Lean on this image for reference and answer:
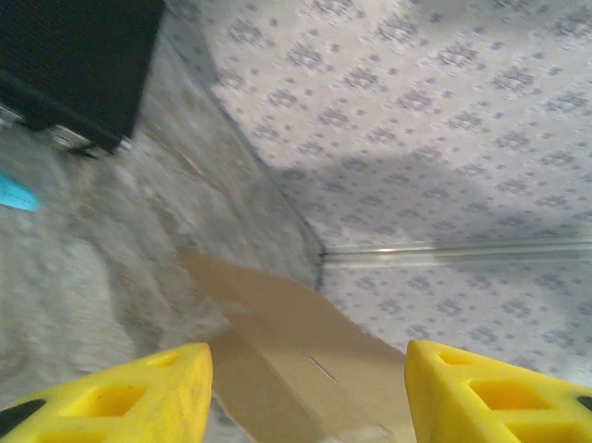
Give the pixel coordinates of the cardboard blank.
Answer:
(298, 340)

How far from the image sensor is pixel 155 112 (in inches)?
19.02

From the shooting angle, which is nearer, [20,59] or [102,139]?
[20,59]

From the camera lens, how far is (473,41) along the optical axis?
45.9 cm

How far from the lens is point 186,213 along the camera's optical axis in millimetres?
520

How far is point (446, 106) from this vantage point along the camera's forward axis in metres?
0.55

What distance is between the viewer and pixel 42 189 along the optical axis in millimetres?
352

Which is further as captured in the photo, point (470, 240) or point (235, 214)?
point (470, 240)

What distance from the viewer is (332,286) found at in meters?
0.96

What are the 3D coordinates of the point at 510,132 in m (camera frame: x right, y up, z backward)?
(0.331, 0.138, -0.563)

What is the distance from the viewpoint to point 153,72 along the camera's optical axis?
0.48 m

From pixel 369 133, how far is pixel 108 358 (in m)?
0.49

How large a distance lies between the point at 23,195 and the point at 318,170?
19.63 inches

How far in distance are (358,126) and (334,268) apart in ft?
1.52

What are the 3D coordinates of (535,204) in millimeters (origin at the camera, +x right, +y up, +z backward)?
(453, 33, -686)

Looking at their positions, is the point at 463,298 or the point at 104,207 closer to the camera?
the point at 104,207

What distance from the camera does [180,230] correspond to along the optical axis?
50.8cm

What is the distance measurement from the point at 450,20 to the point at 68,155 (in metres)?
0.46
